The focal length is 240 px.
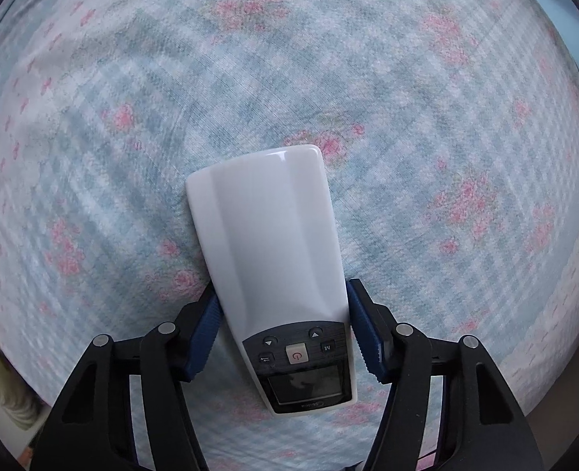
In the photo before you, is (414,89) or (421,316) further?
(421,316)

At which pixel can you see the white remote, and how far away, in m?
(271, 264), 0.083 m

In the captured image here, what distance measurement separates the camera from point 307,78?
0.258 feet

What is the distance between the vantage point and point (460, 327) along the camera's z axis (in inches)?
4.31

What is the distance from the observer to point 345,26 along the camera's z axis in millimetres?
72

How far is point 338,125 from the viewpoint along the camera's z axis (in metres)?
0.084

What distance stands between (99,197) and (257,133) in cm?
8.3

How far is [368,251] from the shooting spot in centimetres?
9.6

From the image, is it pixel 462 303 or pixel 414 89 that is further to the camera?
pixel 462 303

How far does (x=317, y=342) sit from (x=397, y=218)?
61mm

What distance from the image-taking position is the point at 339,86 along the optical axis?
8.0 centimetres

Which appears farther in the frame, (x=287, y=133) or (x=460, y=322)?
(x=460, y=322)

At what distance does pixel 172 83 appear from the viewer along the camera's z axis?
0.252ft

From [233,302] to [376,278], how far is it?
60mm

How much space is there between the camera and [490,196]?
91mm

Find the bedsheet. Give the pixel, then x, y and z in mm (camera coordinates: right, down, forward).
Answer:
[442, 100], at (71, -60, 80)

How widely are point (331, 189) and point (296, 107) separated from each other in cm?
3.4

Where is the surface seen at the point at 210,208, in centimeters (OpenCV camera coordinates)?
(-2.7, -0.9, 7.9)

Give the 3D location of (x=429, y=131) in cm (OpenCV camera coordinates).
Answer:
(6.1, -4.4, 8.4)
